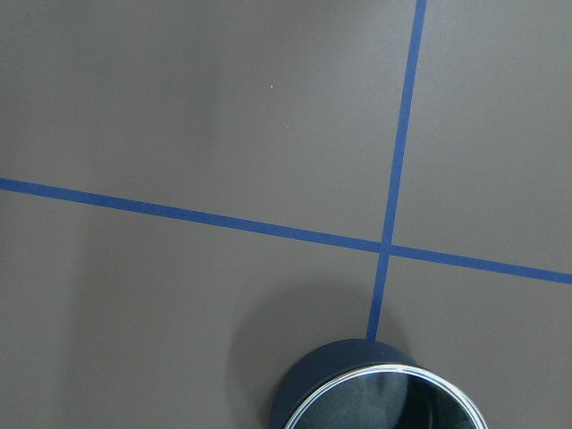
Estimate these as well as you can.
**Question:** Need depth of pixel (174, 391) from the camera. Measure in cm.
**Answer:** 38.0

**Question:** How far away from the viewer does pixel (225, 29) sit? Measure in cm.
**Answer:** 38.3

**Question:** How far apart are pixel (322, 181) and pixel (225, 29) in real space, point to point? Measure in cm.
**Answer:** 16.6

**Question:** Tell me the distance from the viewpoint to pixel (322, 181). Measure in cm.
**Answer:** 39.3

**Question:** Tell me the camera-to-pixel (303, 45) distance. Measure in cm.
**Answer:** 39.0

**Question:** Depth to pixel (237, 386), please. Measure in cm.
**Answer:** 38.5

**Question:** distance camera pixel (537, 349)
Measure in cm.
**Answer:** 41.5

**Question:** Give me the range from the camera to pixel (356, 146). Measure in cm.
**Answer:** 39.6

